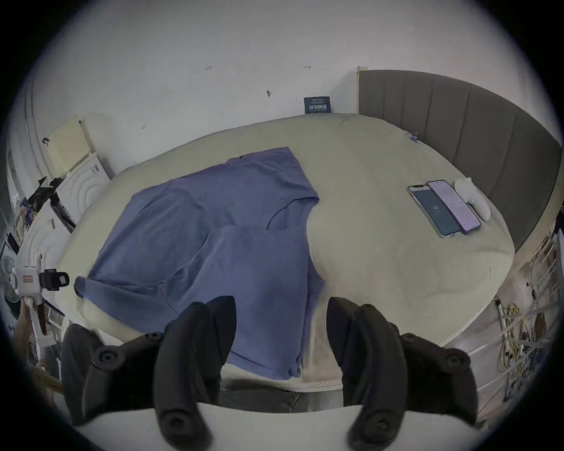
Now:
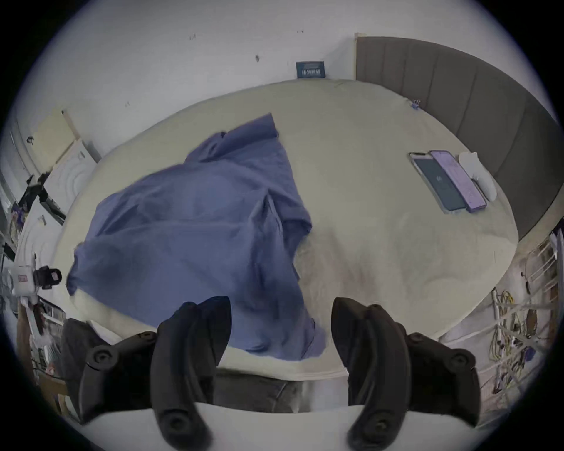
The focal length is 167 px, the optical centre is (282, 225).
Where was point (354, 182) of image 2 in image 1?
[359, 215]
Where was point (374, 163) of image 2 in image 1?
[376, 197]
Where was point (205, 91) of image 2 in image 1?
[218, 120]
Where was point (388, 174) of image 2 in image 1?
[389, 206]
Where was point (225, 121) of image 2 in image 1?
[240, 149]
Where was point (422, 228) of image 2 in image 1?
[419, 253]
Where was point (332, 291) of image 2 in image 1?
hidden
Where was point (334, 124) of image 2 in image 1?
[341, 160]
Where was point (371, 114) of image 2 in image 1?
[373, 149]
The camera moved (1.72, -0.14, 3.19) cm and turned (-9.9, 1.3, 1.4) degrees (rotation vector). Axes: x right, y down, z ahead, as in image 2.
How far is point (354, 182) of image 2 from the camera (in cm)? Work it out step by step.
Match in image 1: (359, 215)
Lens distortion: too large to triangulate
Depth ≈ 23.2 cm
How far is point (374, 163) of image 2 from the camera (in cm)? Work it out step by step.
Match in image 1: (376, 197)
Lens distortion: too large to triangulate
Depth ≈ 24.7 cm
